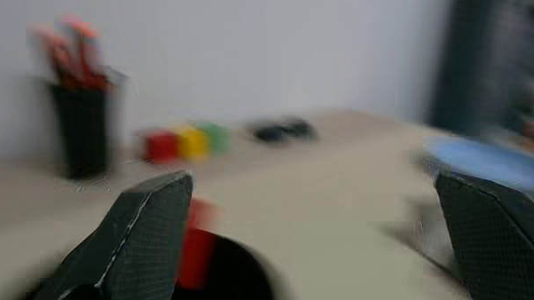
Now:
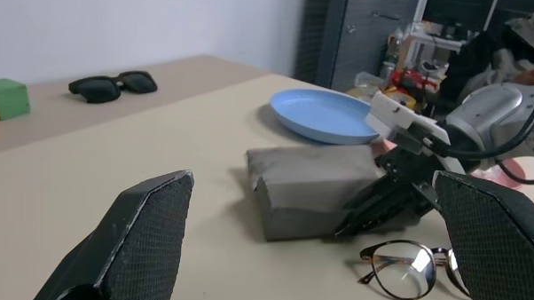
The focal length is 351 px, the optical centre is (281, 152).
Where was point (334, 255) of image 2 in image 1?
out of view
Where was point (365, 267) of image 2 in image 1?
out of view
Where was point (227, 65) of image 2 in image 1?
[369, 117]
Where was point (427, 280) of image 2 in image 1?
out of view
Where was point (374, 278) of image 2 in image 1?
out of view
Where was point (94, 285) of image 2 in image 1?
on the gripper
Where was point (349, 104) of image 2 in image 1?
[509, 155]
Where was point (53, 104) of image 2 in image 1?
[236, 144]
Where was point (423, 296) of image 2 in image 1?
out of view
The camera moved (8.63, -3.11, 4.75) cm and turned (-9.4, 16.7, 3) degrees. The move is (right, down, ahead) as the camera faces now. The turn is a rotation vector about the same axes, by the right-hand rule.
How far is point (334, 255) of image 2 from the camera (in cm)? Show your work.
In image 1: out of view, so can't triangulate
Depth by eye ~ 30.7 cm
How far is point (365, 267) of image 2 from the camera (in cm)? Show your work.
In image 1: out of view, so can't triangulate
Depth by eye ~ 29.8 cm
